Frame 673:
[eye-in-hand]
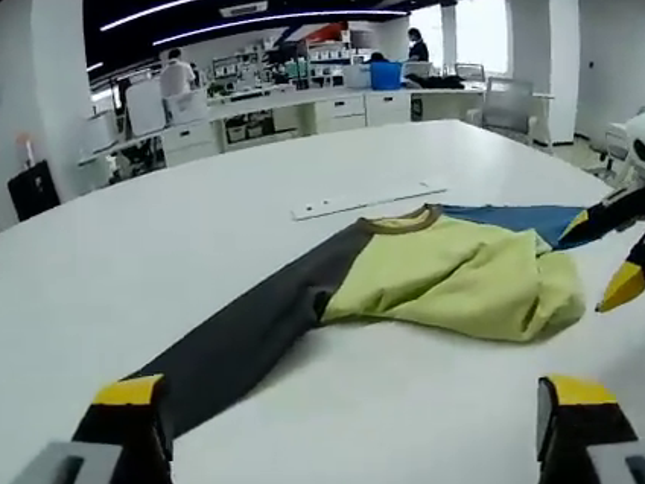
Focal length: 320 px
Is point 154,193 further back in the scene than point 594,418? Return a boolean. true
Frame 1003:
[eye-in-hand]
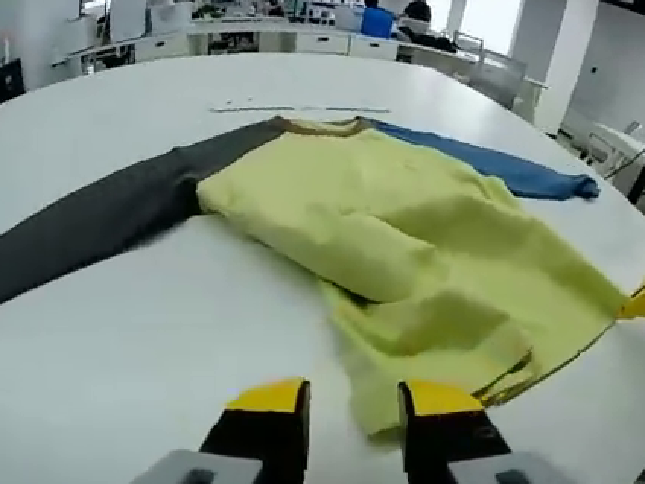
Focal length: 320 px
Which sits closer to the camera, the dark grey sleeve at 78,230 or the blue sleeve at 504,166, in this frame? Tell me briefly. Looks like the dark grey sleeve.
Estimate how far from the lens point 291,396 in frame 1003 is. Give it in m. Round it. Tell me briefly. Somewhere near 0.09 m.
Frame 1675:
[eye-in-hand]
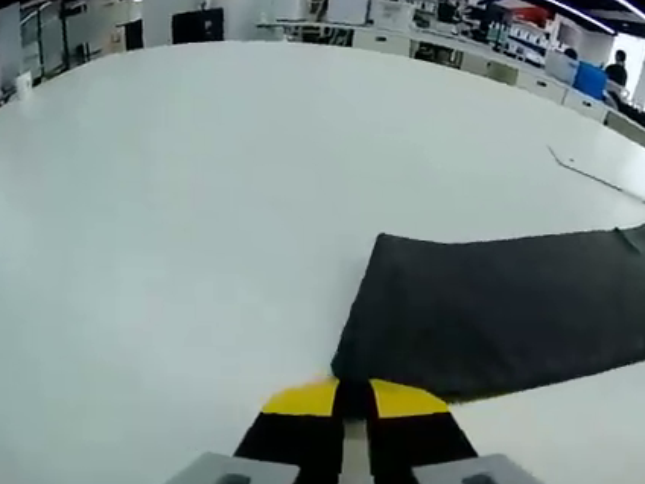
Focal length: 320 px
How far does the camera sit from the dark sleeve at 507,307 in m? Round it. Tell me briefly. 0.16 m from the camera.
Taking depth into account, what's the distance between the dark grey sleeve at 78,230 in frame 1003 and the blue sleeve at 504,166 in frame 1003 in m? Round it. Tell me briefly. ~0.50 m
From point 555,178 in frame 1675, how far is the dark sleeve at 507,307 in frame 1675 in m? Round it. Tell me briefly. approx 0.26 m
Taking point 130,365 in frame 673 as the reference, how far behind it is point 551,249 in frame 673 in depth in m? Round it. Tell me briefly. Roughly 0.07 m farther from the camera.
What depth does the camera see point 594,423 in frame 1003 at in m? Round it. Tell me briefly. Looks like 0.12 m.
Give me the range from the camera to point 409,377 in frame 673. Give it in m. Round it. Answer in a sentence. It's roughly 0.25 m from the lens.
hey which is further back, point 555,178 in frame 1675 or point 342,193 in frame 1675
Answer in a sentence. Point 555,178 in frame 1675 is the more distant one.
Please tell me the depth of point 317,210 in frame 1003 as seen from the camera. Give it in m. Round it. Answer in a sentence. It's about 0.21 m away.
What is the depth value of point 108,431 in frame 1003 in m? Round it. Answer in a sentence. It's roughly 0.11 m from the lens.
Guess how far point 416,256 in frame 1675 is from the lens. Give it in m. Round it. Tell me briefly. 0.19 m from the camera.
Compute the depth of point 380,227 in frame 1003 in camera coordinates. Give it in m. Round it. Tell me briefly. Close to 0.20 m.
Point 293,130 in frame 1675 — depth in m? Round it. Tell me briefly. Somewhere near 0.33 m.
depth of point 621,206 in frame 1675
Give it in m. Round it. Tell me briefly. Maybe 0.29 m.
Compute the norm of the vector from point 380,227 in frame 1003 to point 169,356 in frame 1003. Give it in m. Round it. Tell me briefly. Just about 0.15 m.
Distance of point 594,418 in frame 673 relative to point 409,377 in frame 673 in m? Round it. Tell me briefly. Estimated: 0.21 m.
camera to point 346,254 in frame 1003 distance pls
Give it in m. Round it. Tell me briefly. Depth: 0.19 m.
